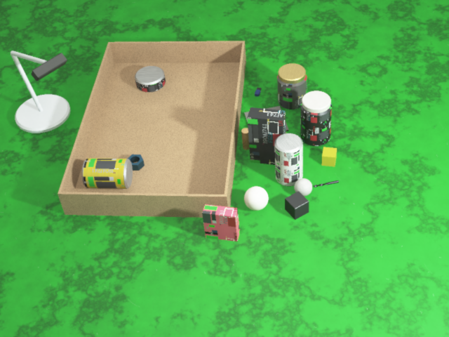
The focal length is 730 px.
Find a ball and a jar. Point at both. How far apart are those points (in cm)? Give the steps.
Ball: pixel (256, 198), depth ~ 169.6 cm
Jar: pixel (291, 86), depth ~ 191.6 cm
Difference in the image plane ~ 30.3 cm
Depth difference = 191.6 - 169.6 = 22.0 cm
Straight-line distance = sqrt(difference in the image plane**2 + depth difference**2) = sqrt(30.3**2 + 22.0**2) = 37.4 cm
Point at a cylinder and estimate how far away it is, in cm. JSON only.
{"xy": [245, 138], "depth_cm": 185.4}
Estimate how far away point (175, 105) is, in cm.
202.2
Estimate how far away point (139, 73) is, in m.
2.079
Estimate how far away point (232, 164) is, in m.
1.792
